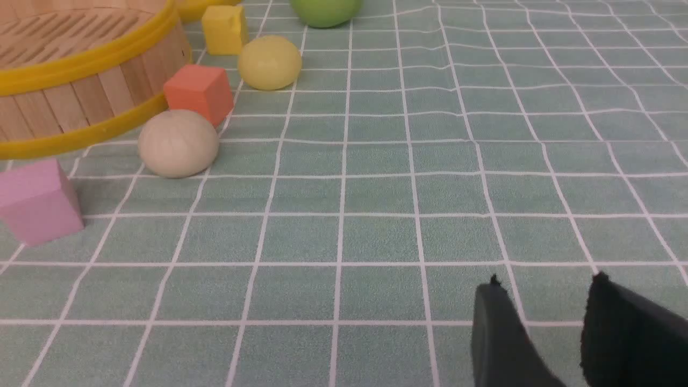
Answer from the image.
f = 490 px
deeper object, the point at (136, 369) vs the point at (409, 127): point at (409, 127)
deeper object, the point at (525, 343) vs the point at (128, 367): point at (128, 367)
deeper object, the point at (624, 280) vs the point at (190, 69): point at (190, 69)
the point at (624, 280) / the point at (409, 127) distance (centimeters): 18.3
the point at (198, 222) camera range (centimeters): 32.6
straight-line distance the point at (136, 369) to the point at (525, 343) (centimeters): 22.4
